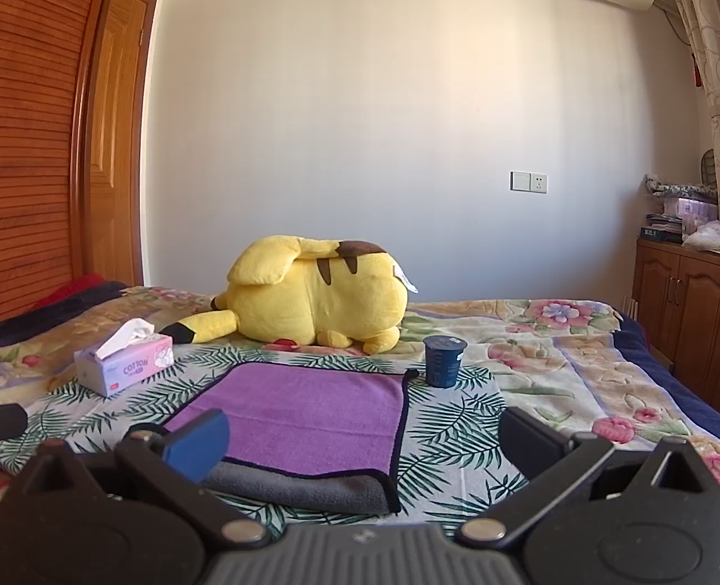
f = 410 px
Say whether the spot at [604, 311] is located less than 140 cm from the camera that shot this. (Y/N) Y
how far apart the spot at [123, 407] and the spot at [127, 143]
A rough figure will do. Tell me briefly. Just about 174 cm.
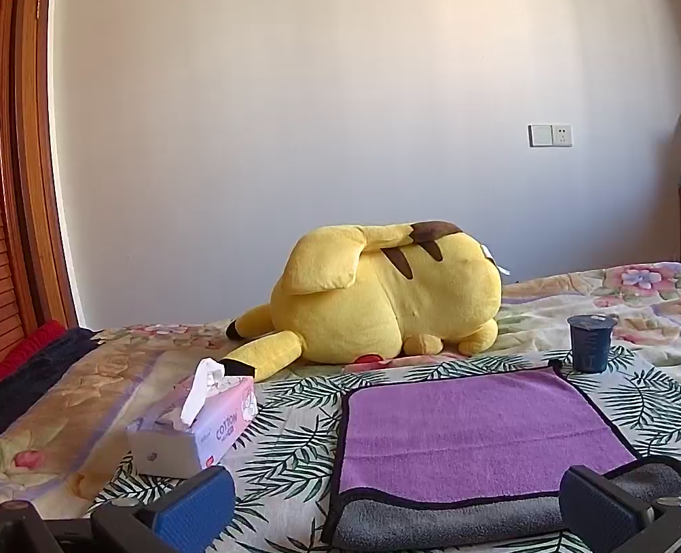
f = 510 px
Say whether the spot at [413, 273] is located less than 100 cm from the camera that shot this. (Y/N) Y
how far apart the spot at [144, 280] and the spot at [413, 273]
A rough figure will do. Tell me briefly. Just about 135 cm.
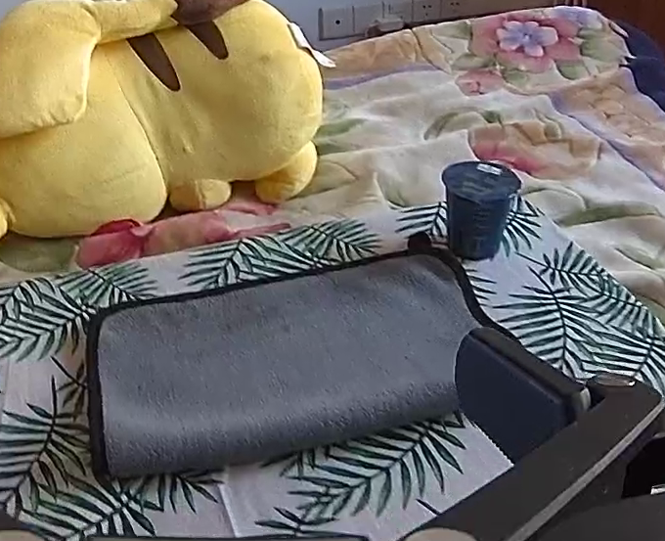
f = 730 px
Say whether the spot at [95, 409] is located less than 20 cm from the camera that shot this. (Y/N) N
how far apart the spot at [95, 409] and the spot at [413, 54]
A rough figure will do. Tell me briefly. Just about 73 cm.
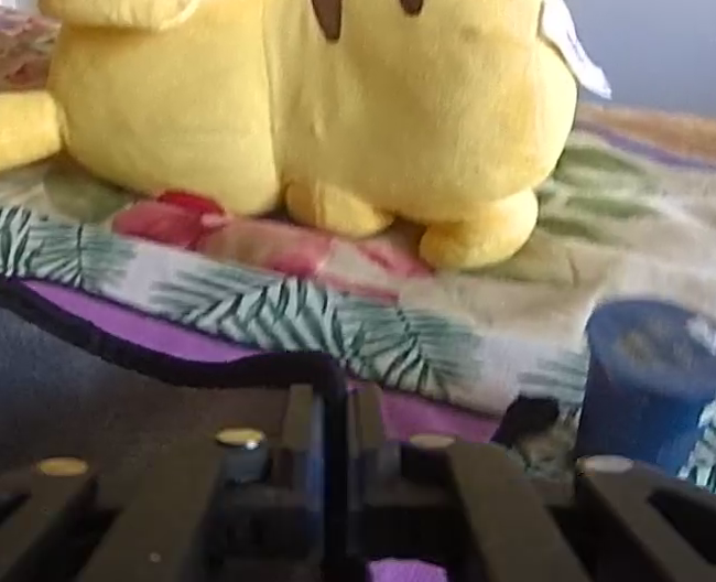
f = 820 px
Say whether the spot at [670, 95] is located less than 100 cm from the camera that shot this. (Y/N) N
how far apart the spot at [670, 95] and the spot at [411, 308]
A rough figure will do. Tell me briefly. Just about 113 cm.
